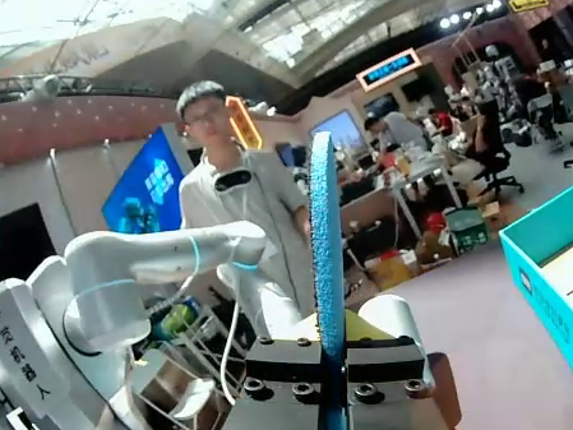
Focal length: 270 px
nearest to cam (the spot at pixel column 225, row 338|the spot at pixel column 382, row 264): the spot at pixel column 382, row 264
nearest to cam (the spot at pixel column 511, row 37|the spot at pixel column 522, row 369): the spot at pixel column 522, row 369
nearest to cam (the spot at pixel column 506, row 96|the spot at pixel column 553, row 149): the spot at pixel column 553, row 149
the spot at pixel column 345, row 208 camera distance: 260 cm
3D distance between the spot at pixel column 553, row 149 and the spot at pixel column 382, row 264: 292 cm
